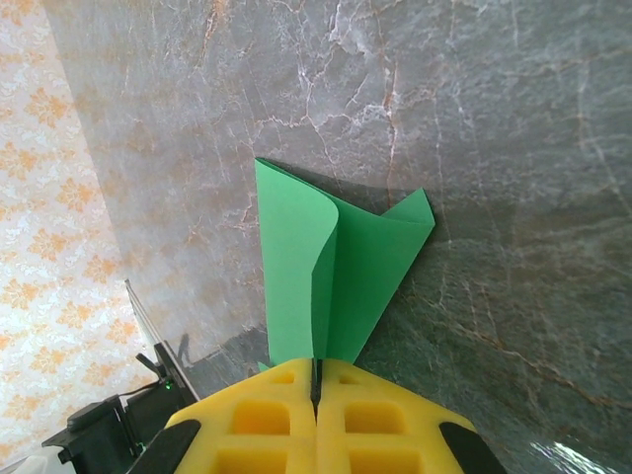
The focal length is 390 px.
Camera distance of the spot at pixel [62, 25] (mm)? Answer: 423 mm.
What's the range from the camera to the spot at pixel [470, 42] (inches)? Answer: 2.7 in.
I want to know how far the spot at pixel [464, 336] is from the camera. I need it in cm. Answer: 8.9 cm.
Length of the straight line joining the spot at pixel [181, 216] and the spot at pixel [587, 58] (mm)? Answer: 244 mm.
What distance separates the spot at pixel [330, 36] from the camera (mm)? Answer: 95 mm.
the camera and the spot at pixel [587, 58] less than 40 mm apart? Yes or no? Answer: No.
